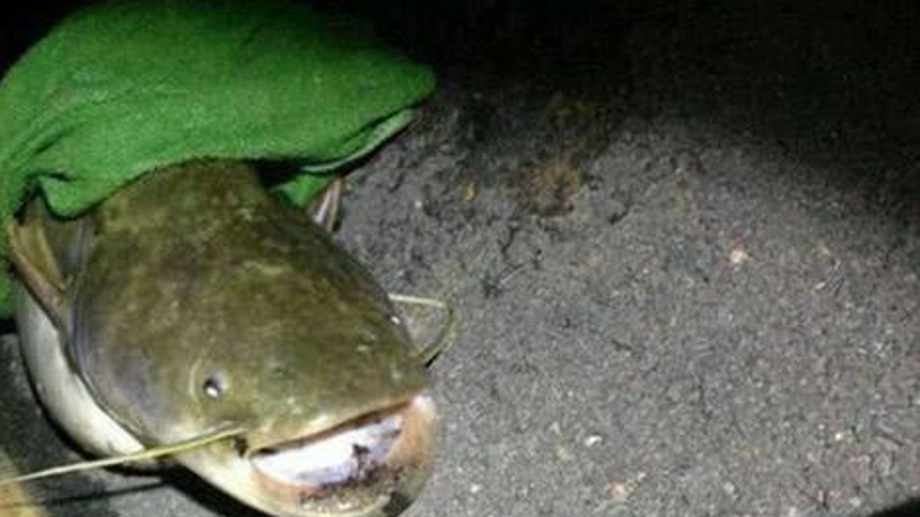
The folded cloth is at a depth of 908mm.
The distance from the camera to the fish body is 814mm.
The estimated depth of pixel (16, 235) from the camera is 975mm.
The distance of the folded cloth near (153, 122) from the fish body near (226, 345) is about 186mm.
